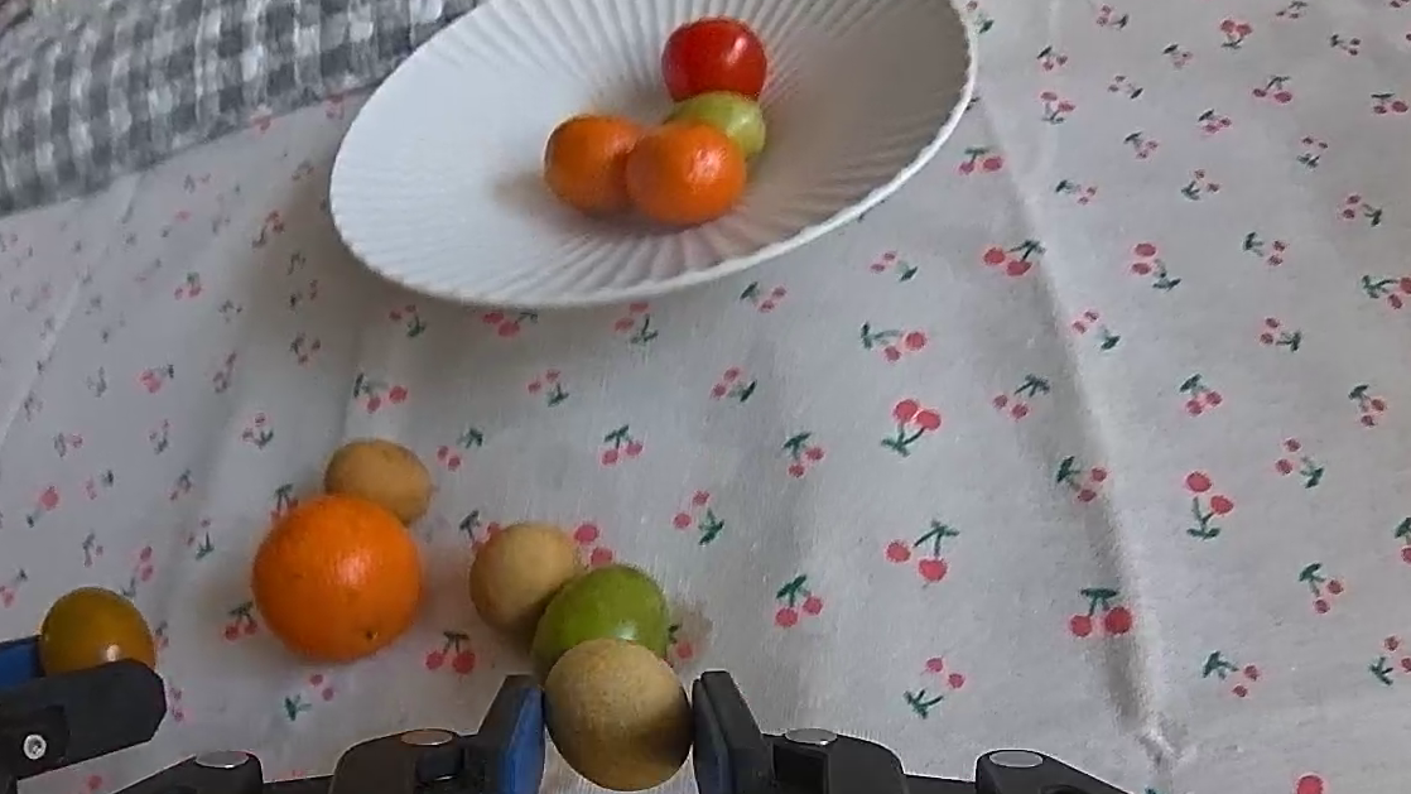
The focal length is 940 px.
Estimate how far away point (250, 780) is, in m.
0.086
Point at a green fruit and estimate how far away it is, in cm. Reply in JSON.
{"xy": [721, 121], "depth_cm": 28.2}
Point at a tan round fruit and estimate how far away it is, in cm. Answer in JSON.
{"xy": [519, 576], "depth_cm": 21.5}
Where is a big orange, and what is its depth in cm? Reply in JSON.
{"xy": [338, 576], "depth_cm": 21.7}
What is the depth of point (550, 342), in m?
0.284
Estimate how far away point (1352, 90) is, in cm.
23.2
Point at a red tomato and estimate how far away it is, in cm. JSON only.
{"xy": [713, 59], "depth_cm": 29.5}
